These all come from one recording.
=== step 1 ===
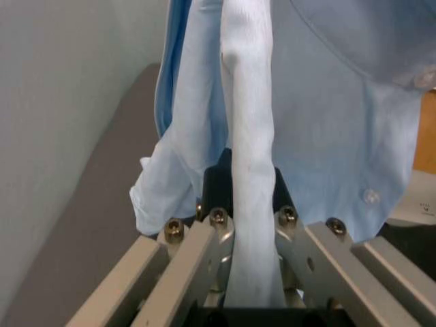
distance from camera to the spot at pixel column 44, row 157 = 53.5 cm.
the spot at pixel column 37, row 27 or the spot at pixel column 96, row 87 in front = The spot at pixel column 37, row 27.
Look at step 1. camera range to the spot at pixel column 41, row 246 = 53.6 cm.
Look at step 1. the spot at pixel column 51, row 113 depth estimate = 54.7 cm.
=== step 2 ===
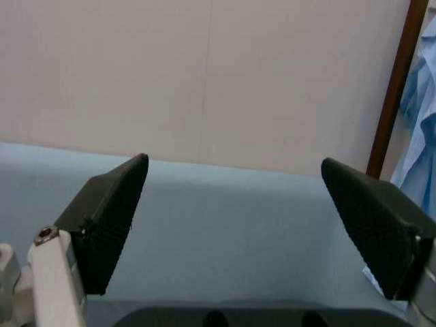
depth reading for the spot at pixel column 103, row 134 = 76.2 cm.
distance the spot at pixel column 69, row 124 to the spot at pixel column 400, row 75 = 120.9 cm.
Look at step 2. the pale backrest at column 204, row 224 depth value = 80.6 cm.
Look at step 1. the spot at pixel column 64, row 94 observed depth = 58.0 cm.
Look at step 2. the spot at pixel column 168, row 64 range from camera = 74.9 cm.
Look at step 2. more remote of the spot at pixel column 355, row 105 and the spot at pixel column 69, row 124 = The spot at pixel column 355, row 105.
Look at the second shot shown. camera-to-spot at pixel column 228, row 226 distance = 81.9 cm.
